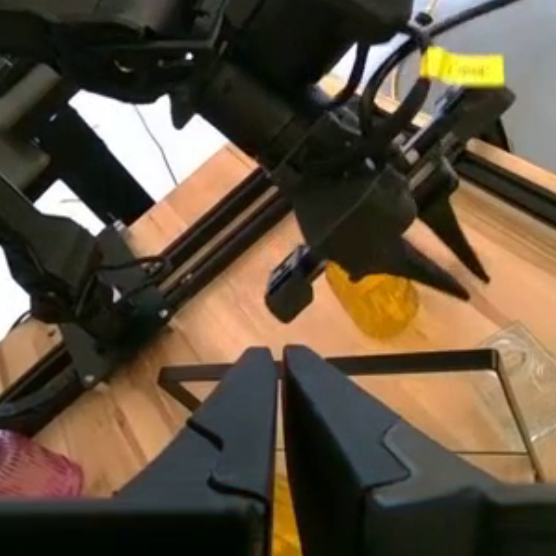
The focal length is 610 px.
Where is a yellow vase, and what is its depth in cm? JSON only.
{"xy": [378, 298], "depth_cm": 49.7}
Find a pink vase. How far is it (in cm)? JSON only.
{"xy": [13, 469], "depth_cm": 54.8}
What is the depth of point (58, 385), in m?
0.673
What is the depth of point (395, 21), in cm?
28.5
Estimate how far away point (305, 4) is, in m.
0.283
